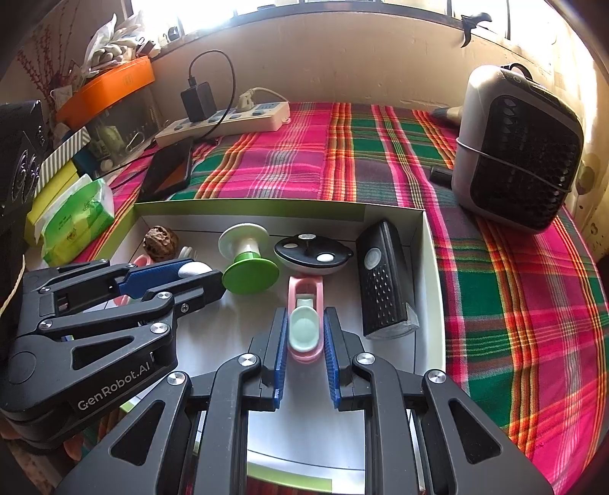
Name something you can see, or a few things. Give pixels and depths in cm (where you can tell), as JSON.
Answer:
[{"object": "cloth", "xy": [342, 160], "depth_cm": 23.2}, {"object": "box", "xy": [430, 266], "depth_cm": 10.9}, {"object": "spool", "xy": [247, 262], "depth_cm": 12.1}, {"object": "disc", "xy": [312, 251], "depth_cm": 13.6}, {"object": "pale green scoop", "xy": [304, 331], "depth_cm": 10.4}, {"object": "grey fan heater", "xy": [517, 149]}]

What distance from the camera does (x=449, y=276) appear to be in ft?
0.45

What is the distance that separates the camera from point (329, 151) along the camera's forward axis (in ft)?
0.81

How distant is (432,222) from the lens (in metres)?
0.17

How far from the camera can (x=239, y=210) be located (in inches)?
6.20

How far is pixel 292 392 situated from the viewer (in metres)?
0.11

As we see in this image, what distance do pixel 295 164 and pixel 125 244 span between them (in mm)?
188

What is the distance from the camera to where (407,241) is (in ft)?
0.48

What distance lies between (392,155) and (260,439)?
28.2cm

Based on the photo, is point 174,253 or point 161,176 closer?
point 174,253

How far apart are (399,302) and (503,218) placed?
14.2cm

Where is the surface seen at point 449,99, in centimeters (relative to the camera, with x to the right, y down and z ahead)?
(28.8, -30.8, 31.7)

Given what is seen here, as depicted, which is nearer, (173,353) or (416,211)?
(173,353)

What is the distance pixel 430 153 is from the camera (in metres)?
0.24

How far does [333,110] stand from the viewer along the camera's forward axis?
338 mm

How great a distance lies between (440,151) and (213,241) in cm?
28.3

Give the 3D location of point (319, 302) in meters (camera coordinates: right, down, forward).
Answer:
(0.008, 0.023, 0.115)

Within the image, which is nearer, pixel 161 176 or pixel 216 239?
pixel 216 239
